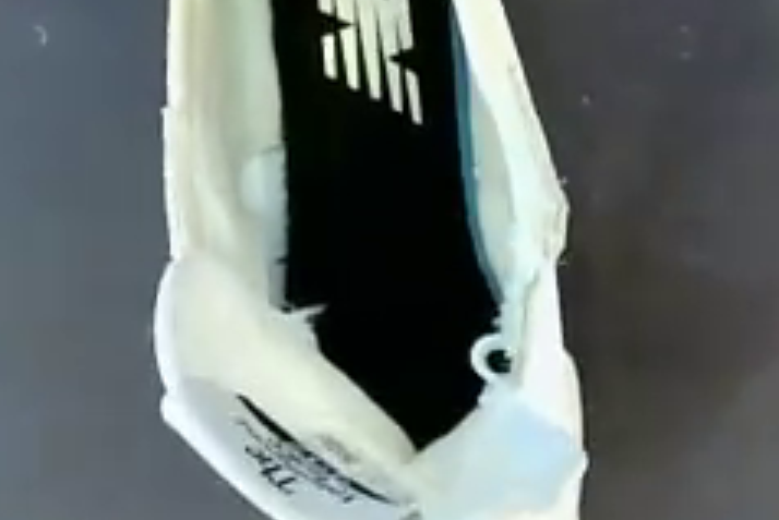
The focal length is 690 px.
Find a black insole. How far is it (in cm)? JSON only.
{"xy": [381, 253], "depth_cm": 20.3}
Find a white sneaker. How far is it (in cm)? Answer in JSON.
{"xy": [410, 351], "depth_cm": 20.8}
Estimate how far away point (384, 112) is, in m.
0.194
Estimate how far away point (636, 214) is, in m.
0.239
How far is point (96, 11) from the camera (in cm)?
22.3
